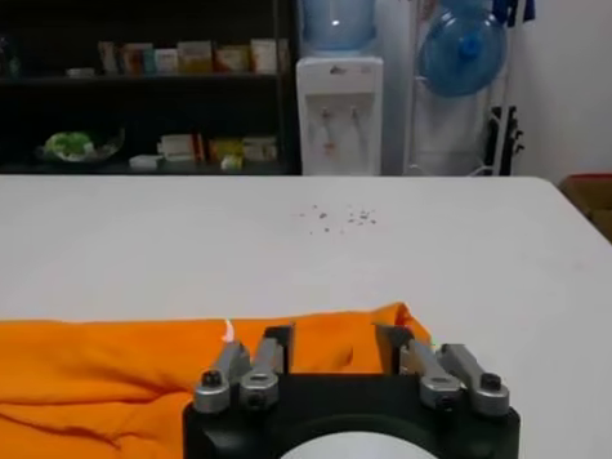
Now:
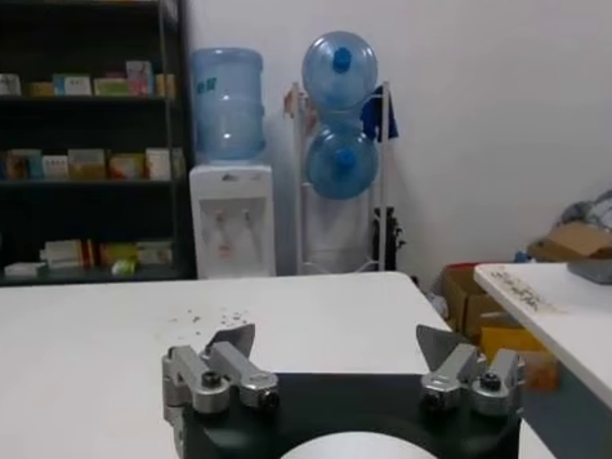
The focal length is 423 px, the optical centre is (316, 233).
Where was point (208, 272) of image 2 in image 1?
[312, 170]
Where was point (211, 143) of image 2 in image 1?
[319, 32]
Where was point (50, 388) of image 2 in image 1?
[197, 270]
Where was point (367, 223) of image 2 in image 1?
[482, 125]
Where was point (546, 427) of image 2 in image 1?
out of view
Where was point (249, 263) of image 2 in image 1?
[353, 163]
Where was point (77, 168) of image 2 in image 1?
[186, 61]
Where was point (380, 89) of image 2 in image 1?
out of view
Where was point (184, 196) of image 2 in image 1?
[290, 91]
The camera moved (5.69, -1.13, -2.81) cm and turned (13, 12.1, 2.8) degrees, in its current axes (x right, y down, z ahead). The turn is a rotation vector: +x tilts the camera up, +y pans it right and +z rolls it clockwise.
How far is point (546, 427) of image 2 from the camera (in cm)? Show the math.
Match in image 1: out of view, so can't triangulate
Depth ≈ 146.3 cm
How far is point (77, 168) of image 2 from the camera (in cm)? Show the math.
Match in image 1: (186, 61)
Lens distortion: small
Corrected for the turn = (186, 61) rotated by (-13, -12.1, -2.8) degrees = (85, 164)
Shift in x = 85 - 77 = 8 px, too small to triangulate
Depth ≈ 174.0 cm
